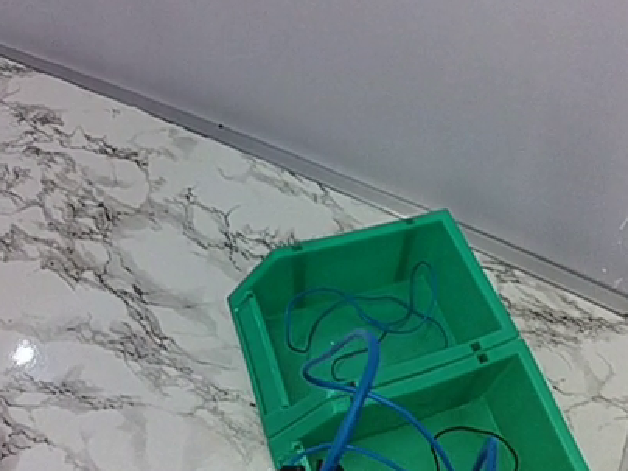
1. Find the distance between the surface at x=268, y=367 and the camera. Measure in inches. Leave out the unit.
14.4
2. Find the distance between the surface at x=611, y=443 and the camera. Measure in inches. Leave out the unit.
14.5
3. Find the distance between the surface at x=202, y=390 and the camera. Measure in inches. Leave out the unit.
15.6
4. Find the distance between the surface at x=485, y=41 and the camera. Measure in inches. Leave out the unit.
14.7
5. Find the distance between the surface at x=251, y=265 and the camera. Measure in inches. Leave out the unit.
18.5
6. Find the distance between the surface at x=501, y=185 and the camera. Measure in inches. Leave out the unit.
18.3
